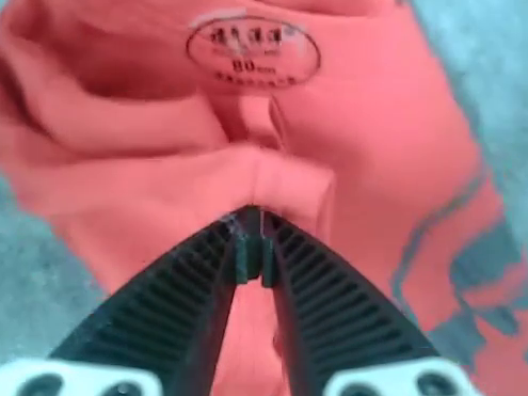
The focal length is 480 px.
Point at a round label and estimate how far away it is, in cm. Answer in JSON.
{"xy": [244, 51], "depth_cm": 11.8}
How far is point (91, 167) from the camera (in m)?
0.126
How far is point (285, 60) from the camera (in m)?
0.120
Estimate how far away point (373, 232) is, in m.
0.149
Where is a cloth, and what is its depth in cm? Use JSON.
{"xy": [62, 83], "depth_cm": 11.9}
